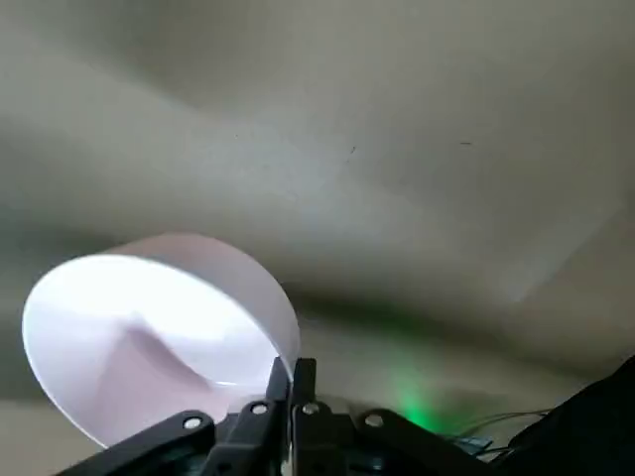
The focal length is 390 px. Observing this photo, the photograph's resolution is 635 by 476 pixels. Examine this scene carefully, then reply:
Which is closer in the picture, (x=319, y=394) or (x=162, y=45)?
(x=162, y=45)

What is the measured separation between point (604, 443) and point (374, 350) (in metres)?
0.445

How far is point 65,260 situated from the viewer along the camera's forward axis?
13.95 inches

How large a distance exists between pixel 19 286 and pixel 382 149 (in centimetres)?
36.4

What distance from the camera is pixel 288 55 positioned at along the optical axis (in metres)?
0.276

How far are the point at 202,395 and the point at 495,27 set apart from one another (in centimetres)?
32.0

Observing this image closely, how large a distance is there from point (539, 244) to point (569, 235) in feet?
0.113

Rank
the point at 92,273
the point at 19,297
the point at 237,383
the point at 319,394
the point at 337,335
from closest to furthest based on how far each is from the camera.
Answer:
the point at 92,273 < the point at 237,383 < the point at 19,297 < the point at 337,335 < the point at 319,394

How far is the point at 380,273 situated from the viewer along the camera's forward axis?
425mm

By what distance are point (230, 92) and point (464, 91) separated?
0.187 meters

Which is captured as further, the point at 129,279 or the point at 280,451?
the point at 129,279

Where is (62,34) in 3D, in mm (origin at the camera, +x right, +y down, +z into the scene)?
(-167, -134, 249)

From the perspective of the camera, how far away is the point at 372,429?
9.8 cm

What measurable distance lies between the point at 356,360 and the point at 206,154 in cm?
34.2

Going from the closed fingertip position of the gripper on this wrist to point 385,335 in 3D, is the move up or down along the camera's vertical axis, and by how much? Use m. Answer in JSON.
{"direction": "down", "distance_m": 0.069}

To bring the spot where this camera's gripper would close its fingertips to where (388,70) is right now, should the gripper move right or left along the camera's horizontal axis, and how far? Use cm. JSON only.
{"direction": "right", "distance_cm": 6.2}

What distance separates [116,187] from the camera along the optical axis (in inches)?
12.55

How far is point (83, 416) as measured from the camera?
0.542ft

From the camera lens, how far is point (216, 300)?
7.33 inches

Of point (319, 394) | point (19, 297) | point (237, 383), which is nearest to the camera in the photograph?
point (237, 383)

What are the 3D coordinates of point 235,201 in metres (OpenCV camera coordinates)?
(-0.074, -0.034, 0.343)

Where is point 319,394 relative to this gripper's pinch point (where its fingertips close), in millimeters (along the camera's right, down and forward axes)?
(10, 170, 402)

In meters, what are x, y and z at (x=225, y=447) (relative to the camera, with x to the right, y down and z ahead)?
(-0.021, 0.046, 0.085)

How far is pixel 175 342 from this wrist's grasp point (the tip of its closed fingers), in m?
0.079

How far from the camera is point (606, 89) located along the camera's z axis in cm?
32.9

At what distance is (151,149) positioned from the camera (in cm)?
30.3

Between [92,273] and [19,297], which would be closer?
[92,273]
